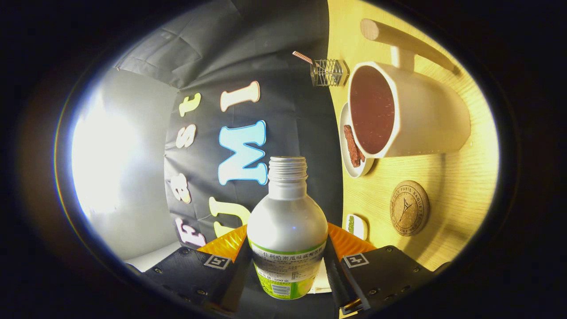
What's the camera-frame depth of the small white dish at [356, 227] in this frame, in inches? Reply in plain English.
The camera is separated from the small white dish at [356, 227] by 10.2in.
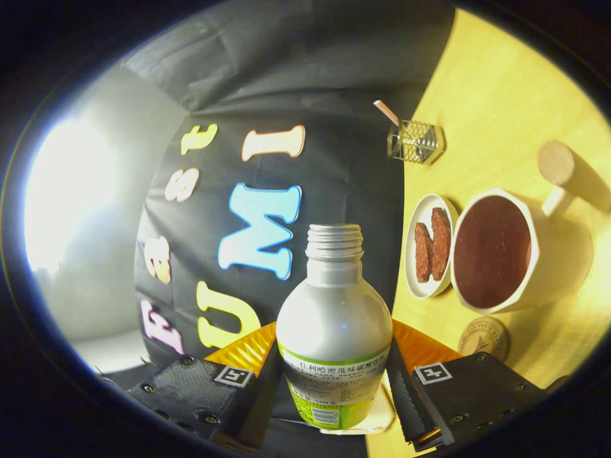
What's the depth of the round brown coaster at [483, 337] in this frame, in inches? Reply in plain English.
The camera is separated from the round brown coaster at [483, 337] by 4.6in.
